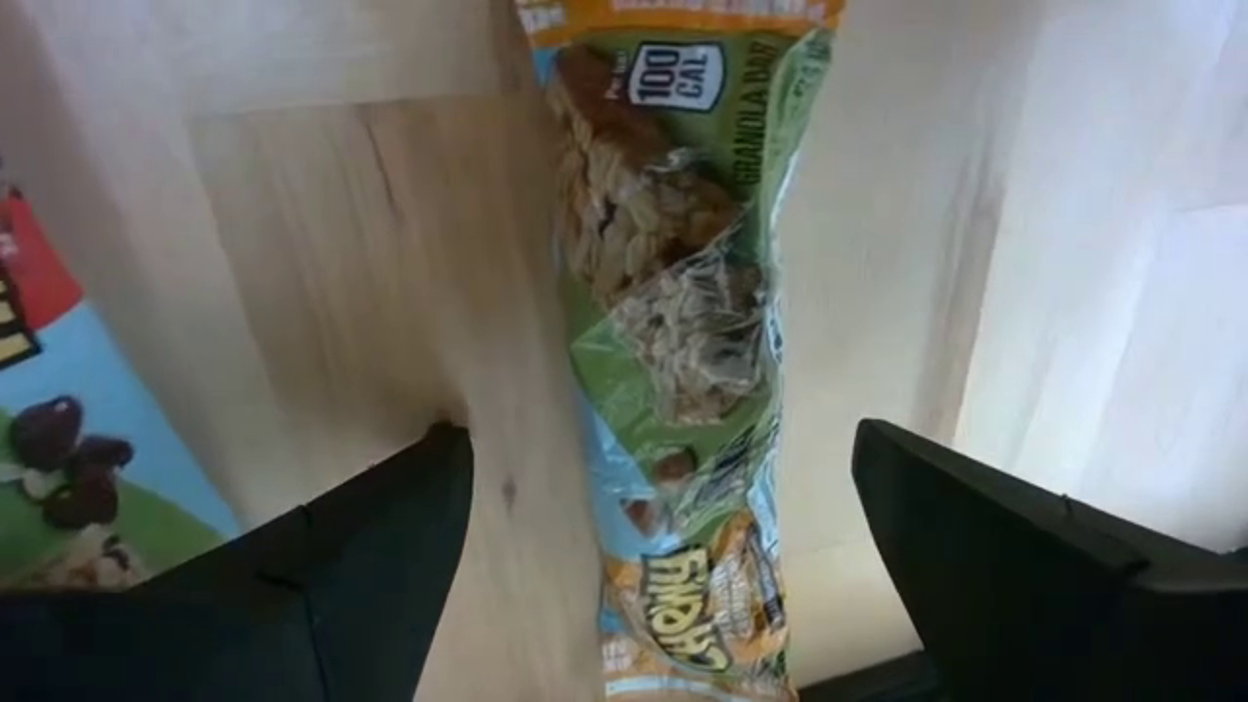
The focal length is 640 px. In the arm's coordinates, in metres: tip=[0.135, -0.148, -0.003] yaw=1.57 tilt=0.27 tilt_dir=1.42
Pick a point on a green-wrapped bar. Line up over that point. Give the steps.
Green-wrapped bar: at (671, 334)
Spot straight below the gripper: (683, 458)
Error right in the picture ≈ -0.007 m
Error up in the picture ≈ 0.028 m
Picture right, in the arm's axes = (cos(yaw), sin(yaw)) = (cos(1.57), sin(1.57)) = (0.001, 1.000)
Picture up, in the arm's axes = (-sin(yaw), cos(yaw)) = (-1.000, 0.001)
Move = error right · picture right + error up · picture up = -0.007 · (0.001, 1.000) + 0.028 · (-1.000, 0.001) = (-0.028, -0.007) m
Target = tip + move = (0.135, -0.148) + (-0.028, -0.007) = (0.107, -0.155) m
Length of the move = √((-0.028)² + (-0.007)²) = 0.029 m
Lined up already (within 0.02 m)? 0.029 ≥ 0.02, so no
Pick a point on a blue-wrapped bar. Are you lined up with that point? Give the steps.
Blue-wrapped bar: at (57, 449)
Spot straight below the gripper: (683, 458)
Error right in the picture ≈ -0.081 m
Error up in the picture ≈ 0.021 m
Picture right, in the arm's axes = (cos(yaw), sin(yaw)) = (cos(1.57), sin(1.57)) = (0.001, 1.000)
Picture up, in the arm's axes = (-sin(yaw), cos(yaw)) = (-1.000, 0.001)
Move = error right · picture right + error up · picture up = -0.081 · (0.001, 1.000) + 0.021 · (-1.000, 0.001) = (-0.021, -0.081) m
Target = tip + move = (0.135, -0.148) + (-0.021, -0.081) = (0.114, -0.229) m
Length of the move = √((-0.021)² + (-0.081)²) = 0.084 m
Lined up (within 0.02 m)? 0.084 ≥ 0.02, so no
